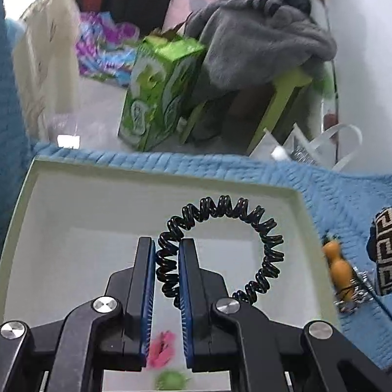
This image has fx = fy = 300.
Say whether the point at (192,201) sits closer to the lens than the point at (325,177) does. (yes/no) Yes
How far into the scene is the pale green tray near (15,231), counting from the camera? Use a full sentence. The depth of the pale green tray near (15,231) is 0.186 m.
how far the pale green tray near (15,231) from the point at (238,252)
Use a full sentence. The distance separating the pale green tray near (15,231) and the point at (238,252) is roughly 0.247 m.
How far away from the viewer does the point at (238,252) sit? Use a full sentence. The camera sees the point at (238,252) at a depth of 0.353 m.
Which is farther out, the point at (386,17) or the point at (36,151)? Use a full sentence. Of the point at (386,17) and the point at (36,151), the one farther from the camera is the point at (386,17).
